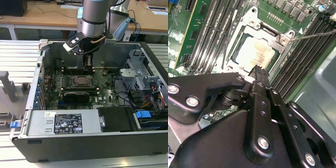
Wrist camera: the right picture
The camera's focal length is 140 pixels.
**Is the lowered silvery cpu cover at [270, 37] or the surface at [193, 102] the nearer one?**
The surface at [193, 102] sits closer.

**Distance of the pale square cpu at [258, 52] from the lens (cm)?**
It's 18.3 cm away.

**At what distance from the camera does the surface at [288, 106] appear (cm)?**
It's 11.9 cm away.

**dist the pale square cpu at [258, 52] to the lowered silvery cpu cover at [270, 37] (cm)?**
The distance is about 2.3 cm.

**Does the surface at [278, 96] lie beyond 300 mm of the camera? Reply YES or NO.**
NO

